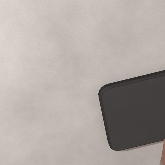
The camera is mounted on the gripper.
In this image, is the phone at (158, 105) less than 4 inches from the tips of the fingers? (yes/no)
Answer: No
